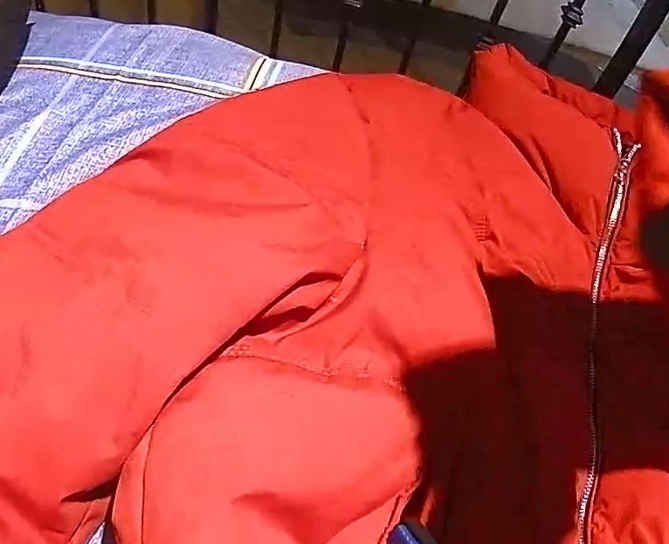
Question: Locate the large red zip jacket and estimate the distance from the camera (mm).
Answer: (279, 330), 233 millimetres

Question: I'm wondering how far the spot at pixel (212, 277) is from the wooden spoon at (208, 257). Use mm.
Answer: no wooden spoon visible

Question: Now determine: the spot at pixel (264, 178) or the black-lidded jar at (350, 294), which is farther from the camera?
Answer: not in view

